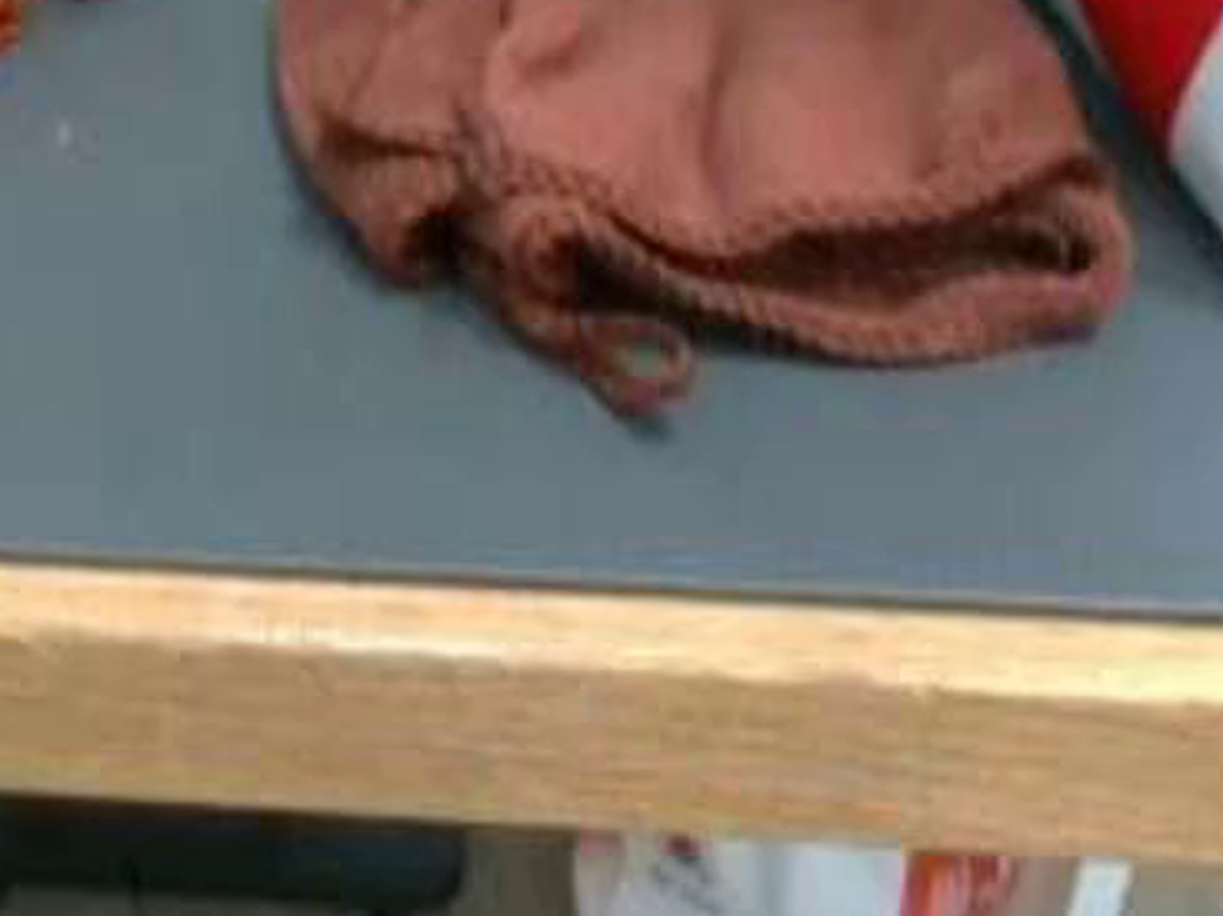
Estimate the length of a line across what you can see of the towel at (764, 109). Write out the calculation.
Actual size ≈ 15.9 cm
Opposite edges: (269, 56), (1098, 146)
Apparent size = sqrt((1098 - 269)^2 + (146 - 56)^2) = 834 px
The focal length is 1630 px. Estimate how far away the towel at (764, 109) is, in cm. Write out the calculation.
Depth = focal length * actual size / apparent size = 1630 * 15.9 / 834 = 31.1 cm
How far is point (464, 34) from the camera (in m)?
0.32
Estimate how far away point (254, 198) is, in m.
0.30
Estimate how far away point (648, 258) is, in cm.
25.8
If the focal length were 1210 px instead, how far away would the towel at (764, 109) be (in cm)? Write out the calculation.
Depth = focal length * actual size / apparent size = 1210 * 15.9 / 834 = 23.1 cm
